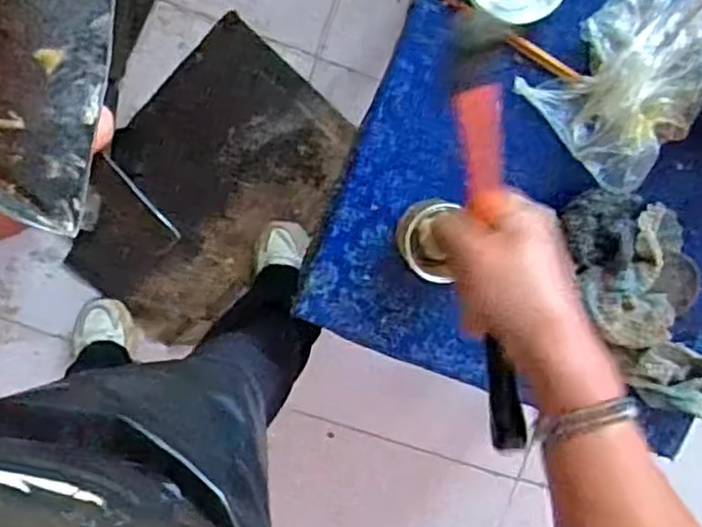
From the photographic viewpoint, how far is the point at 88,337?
122.4 centimetres

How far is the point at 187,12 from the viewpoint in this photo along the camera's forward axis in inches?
47.52

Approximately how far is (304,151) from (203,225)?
21.4cm

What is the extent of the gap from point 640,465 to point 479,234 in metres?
0.158

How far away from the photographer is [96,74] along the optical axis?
27.8 cm

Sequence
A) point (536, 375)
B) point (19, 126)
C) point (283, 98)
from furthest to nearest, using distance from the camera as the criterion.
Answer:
point (283, 98)
point (536, 375)
point (19, 126)

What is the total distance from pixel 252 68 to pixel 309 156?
6.77 inches

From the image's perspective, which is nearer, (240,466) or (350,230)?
(240,466)

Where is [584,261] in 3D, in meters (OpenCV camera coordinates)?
(0.258, -0.003, 0.807)

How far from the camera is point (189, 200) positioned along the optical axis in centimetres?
123.0

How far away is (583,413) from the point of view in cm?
39.8

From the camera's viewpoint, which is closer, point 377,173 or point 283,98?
point 377,173

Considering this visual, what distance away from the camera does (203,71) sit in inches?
47.23

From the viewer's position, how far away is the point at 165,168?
1221 millimetres

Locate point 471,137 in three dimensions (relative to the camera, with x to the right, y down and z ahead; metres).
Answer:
(0.075, -0.079, 0.457)

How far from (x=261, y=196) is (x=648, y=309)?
2.164 ft

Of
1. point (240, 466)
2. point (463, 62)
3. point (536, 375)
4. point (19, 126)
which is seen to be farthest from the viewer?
point (463, 62)

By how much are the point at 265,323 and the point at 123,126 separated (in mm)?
403

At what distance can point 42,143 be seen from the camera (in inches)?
11.12

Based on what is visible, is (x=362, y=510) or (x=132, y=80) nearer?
(x=132, y=80)

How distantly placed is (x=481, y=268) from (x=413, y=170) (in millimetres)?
399

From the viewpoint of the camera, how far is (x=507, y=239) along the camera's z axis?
0.437 m

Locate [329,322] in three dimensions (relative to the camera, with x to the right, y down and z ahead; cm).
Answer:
(-2.5, 6.9, 85.2)
